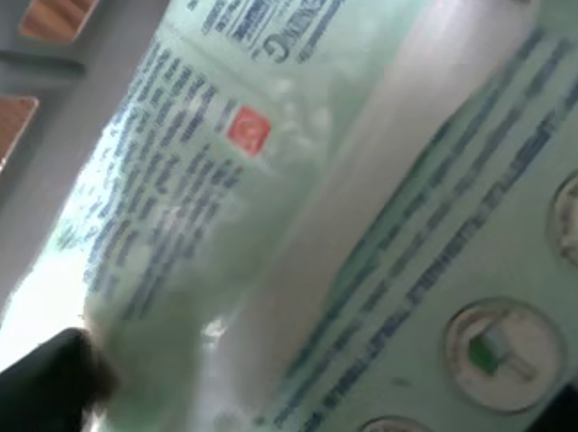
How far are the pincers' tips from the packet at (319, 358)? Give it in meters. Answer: 0.025
